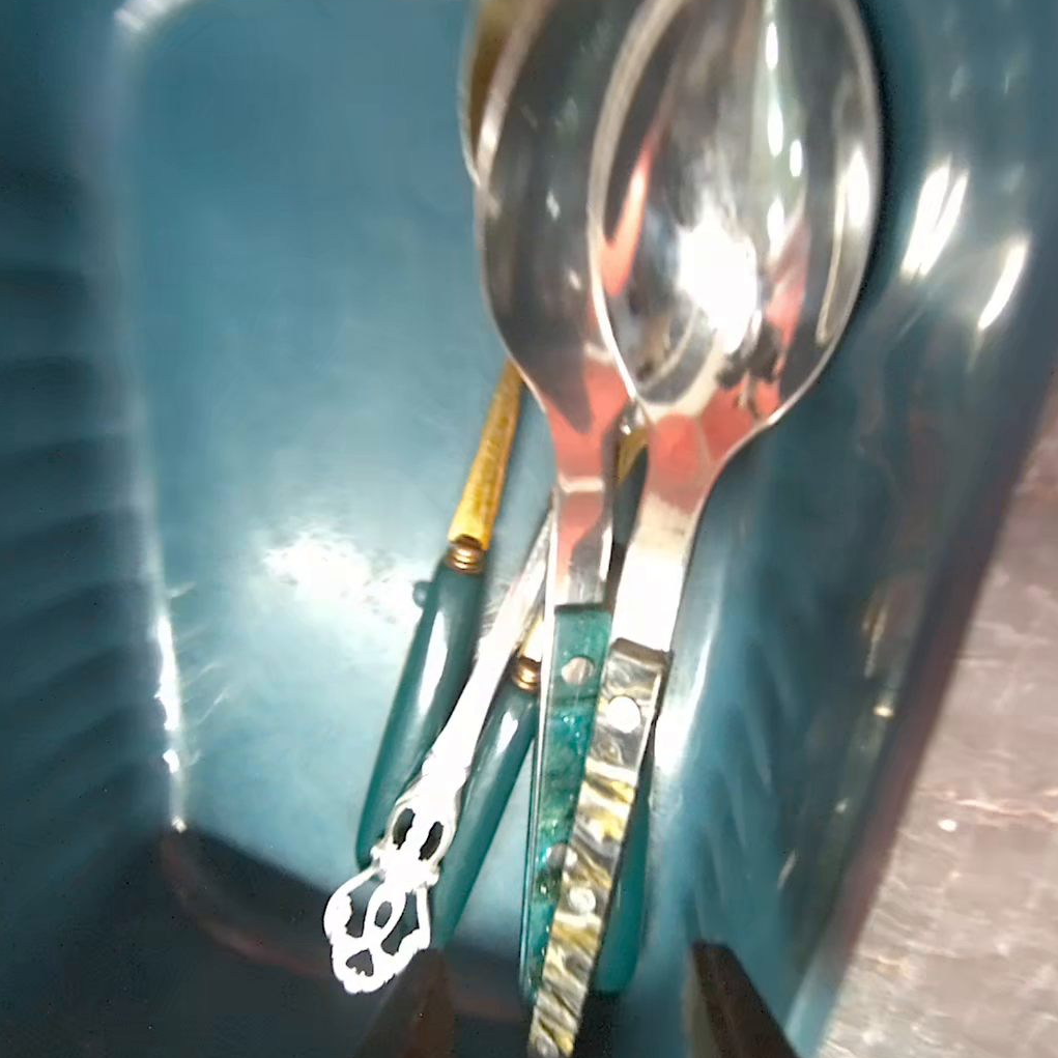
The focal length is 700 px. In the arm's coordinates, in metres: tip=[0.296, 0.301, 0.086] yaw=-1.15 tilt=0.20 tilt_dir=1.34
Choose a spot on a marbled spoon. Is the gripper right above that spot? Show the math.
Marbled spoon: pixel (601, 824)
Spot straight below the gripper: (609, 775)
Gap right in the image ≈ -0.002 m
Gap up in the image ≈ -0.011 m
Image right, in the arm's axes = (cos(yaw), sin(yaw)) = (cos(-1.15), sin(-1.15)) = (0.408, -0.913)
Image up, in the arm's axes = (-sin(yaw), cos(yaw)) = (0.913, 0.408)
Move = gap right × image right + gap up × image up = -0.002 × (0.408, -0.913) + (-0.011) × (0.913, 0.408) = (-0.011, -0.003) m
Goal = tip + move = (0.296, 0.301) + (-0.011, -0.003) = (0.285, 0.298) m
Length of the move = √((-0.011)² + (-0.003)²) = 0.011 m
Lined up (within 0.02 m)? 0.011 < 0.02, so yes
